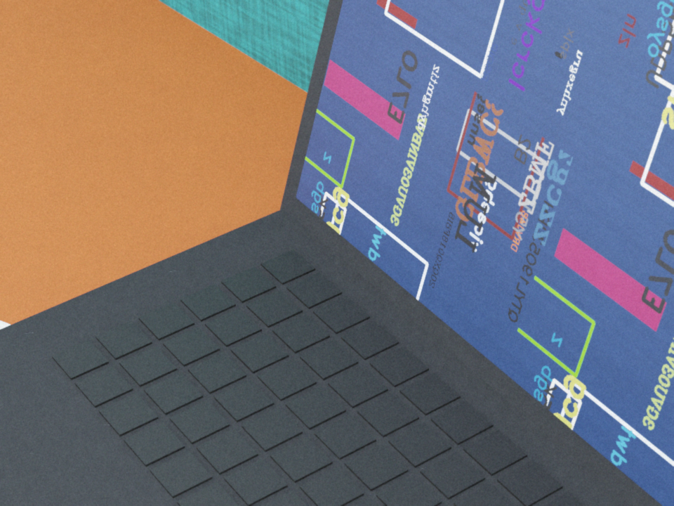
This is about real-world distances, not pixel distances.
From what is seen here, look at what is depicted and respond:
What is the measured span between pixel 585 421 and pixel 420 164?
4.74 inches

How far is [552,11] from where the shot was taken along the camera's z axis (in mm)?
566

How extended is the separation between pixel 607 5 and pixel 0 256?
294 millimetres

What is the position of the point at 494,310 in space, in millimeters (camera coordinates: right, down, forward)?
(58, 21, 605)

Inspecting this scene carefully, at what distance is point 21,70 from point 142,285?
0.678ft

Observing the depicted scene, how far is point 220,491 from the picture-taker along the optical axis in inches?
22.53

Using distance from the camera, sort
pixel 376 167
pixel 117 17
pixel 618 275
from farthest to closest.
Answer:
pixel 117 17 → pixel 376 167 → pixel 618 275

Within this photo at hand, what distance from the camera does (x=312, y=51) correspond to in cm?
78.2

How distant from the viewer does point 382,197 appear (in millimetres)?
650

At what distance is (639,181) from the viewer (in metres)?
0.54

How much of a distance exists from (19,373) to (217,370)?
7.6 centimetres

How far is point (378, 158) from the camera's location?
2.131 ft

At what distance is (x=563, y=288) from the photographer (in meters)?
0.58

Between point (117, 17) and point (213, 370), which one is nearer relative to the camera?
point (213, 370)

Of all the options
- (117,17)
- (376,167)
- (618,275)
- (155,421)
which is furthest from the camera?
(117,17)

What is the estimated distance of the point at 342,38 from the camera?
65.9cm

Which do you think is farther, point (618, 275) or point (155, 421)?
point (155, 421)

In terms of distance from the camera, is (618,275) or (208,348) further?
(208,348)

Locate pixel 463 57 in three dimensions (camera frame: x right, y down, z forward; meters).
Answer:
(0.046, -0.071, 0.604)

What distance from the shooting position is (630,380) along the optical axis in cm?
55.5

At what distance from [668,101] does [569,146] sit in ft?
0.15

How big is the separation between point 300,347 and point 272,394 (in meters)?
0.03

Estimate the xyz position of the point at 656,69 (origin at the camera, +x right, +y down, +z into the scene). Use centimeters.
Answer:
(10.3, -5.9, 53.2)
